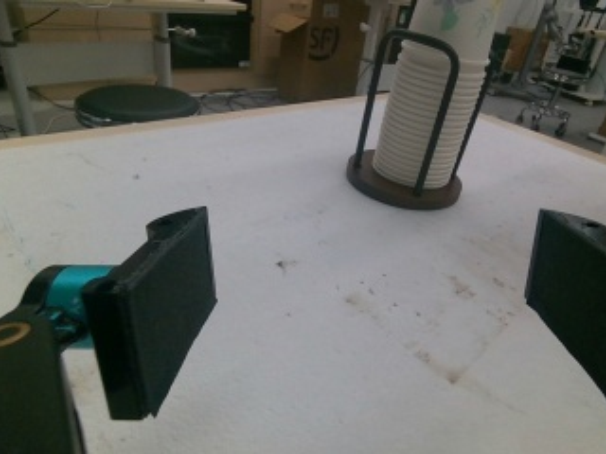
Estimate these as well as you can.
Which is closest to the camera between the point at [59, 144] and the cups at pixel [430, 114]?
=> cups at pixel [430, 114]
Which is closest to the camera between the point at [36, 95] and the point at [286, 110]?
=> point at [286, 110]
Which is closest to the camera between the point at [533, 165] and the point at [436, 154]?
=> point at [436, 154]
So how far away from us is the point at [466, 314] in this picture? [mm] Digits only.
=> 238
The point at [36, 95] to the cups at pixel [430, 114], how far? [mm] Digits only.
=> 2319
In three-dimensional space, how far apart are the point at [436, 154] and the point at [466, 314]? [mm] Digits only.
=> 149
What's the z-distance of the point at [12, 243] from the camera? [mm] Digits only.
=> 253
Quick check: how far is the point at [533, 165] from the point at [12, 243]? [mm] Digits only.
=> 508
